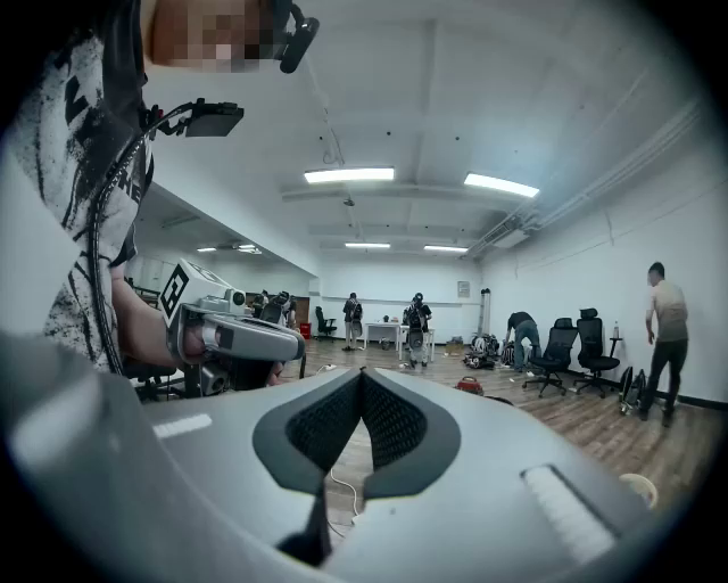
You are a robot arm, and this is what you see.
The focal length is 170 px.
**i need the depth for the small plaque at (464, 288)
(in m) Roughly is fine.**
roughly 5.33 m

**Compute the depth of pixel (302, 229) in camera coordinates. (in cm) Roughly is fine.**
roughly 433 cm

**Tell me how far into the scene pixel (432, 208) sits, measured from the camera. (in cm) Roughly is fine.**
roughly 360 cm

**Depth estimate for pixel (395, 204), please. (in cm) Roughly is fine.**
roughly 360 cm

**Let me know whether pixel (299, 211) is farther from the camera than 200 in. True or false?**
false

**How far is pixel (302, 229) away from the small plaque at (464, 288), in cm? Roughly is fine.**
roughly 538 cm

